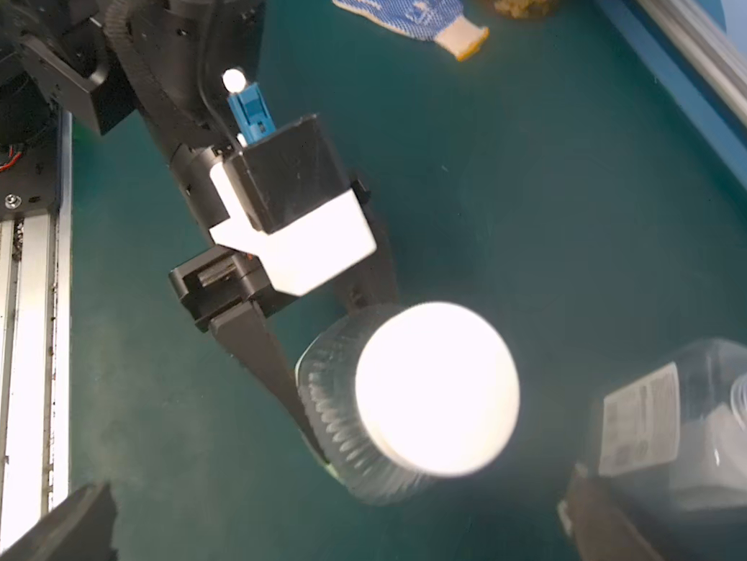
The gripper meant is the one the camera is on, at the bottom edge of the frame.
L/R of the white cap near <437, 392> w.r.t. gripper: right
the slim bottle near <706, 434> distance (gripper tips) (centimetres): 27.9
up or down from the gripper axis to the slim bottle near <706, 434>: down
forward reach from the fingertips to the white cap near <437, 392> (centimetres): 2.5
